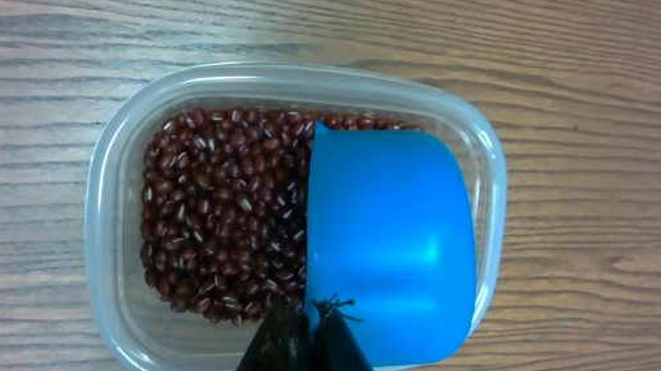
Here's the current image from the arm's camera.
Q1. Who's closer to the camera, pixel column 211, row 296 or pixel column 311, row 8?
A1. pixel column 211, row 296

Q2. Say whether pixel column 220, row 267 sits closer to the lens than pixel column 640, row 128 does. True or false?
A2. true

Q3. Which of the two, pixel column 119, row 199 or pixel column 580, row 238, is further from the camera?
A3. pixel column 580, row 238

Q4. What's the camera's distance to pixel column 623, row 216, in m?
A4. 0.307 m

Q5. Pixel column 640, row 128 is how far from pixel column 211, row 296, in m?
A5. 0.309 m

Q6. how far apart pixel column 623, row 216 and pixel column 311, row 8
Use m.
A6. 0.264 m

